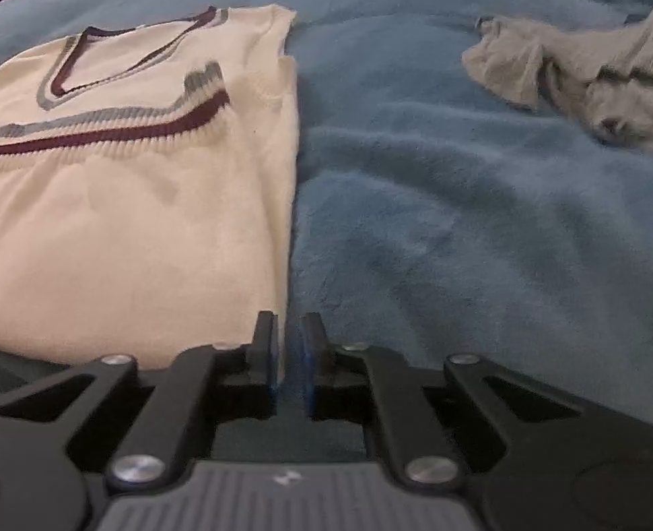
I'm trying to figure out if pixel column 333, row 51 or pixel column 462, row 105 is closer to the camera. Which?
In this photo, of pixel column 333, row 51 and pixel column 462, row 105, the one closer to the camera is pixel column 462, row 105.
Range to pixel column 285, row 26?
Looking through the camera, pixel column 285, row 26 is about 37.4 centimetres away.
Would pixel column 495, row 58 be more than 21 centimetres from the camera in this shot? (Y/N)
Y.
